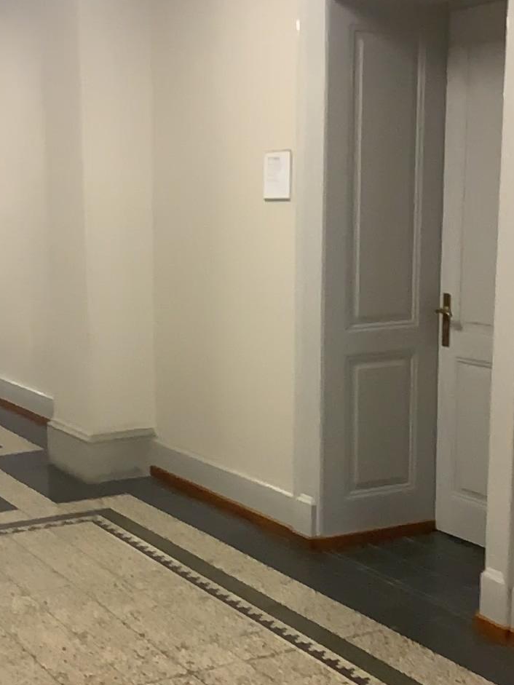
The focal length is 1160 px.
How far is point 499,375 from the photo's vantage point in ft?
13.1

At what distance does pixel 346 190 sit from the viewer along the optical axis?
15.7 ft

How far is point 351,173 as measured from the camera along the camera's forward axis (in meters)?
4.82

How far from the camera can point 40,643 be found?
397cm

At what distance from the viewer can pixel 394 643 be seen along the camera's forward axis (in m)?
4.00

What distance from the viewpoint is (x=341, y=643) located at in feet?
13.1

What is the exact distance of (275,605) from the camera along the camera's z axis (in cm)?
438

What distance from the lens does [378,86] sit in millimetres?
5006

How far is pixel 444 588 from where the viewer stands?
4576 millimetres
